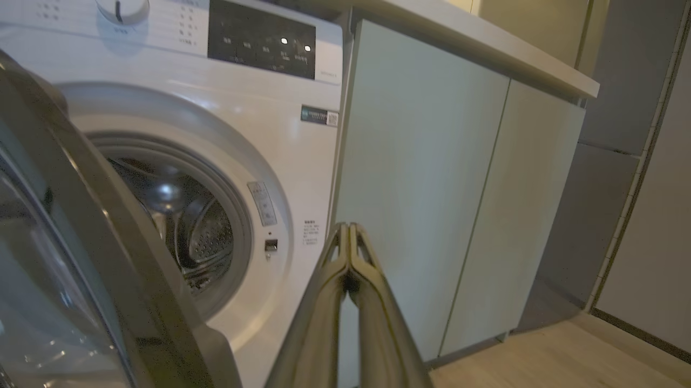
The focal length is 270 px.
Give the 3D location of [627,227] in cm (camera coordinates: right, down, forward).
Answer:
(132.3, 18.1, 118.9)

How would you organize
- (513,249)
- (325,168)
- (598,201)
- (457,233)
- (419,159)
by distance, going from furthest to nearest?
(598,201), (513,249), (457,233), (419,159), (325,168)

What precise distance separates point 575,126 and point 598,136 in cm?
50.3

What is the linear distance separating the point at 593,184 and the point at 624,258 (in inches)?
15.97

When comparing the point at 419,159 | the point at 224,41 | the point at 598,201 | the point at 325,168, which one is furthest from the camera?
the point at 598,201

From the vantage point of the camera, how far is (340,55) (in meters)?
0.417

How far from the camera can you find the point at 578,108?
2.558 feet

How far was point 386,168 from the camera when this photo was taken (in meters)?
0.509

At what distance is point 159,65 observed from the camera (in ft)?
1.034

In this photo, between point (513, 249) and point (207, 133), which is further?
point (513, 249)

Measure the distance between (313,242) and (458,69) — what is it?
0.445 metres

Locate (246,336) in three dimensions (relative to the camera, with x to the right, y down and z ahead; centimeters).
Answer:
(-17.8, 26.5, 46.9)

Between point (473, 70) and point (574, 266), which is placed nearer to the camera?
point (473, 70)

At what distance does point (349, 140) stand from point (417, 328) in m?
0.541

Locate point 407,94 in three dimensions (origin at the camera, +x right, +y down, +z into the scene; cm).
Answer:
(11.3, -17.4, 49.0)

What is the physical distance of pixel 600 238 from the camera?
1.234 meters

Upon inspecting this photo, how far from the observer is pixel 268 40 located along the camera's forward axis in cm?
36.5

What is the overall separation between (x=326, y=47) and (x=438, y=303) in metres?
0.657

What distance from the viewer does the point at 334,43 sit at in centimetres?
40.9

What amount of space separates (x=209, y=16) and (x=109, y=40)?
117 mm

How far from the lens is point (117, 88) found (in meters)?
0.307

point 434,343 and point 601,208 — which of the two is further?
point 601,208

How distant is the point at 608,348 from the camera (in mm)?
1061
